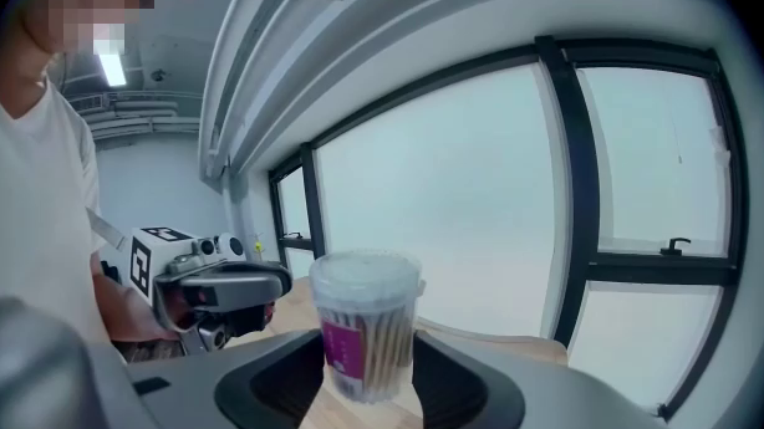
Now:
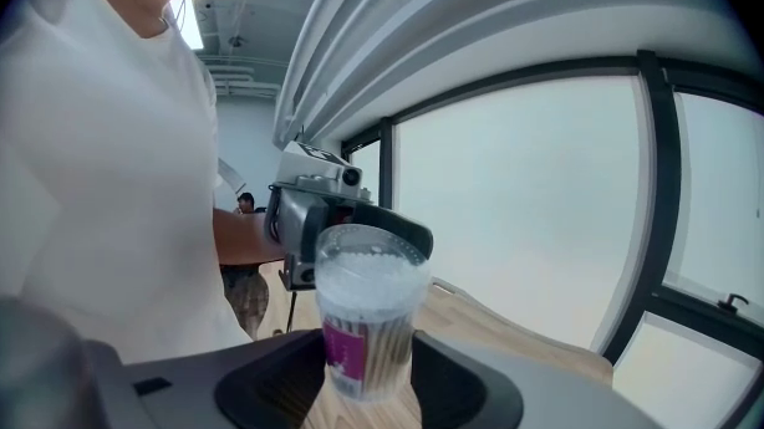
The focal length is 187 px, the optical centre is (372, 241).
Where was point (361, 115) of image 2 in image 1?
[280, 142]
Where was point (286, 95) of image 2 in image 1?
[205, 129]
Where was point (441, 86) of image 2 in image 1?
[351, 106]
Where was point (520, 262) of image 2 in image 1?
[451, 263]
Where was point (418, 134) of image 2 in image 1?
[339, 156]
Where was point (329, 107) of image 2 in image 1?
[251, 137]
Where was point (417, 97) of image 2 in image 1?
[331, 119]
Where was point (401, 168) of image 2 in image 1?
[326, 191]
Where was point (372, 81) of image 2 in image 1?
[287, 108]
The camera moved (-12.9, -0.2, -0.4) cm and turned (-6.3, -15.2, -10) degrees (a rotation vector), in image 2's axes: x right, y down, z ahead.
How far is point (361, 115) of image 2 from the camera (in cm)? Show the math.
Same point in image 1: (280, 142)
Lens distortion: too large to triangulate
Estimated depth: about 137.2 cm
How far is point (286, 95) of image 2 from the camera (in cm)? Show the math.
Same point in image 1: (205, 129)
Lens distortion: too large to triangulate
Estimated depth: about 124.7 cm
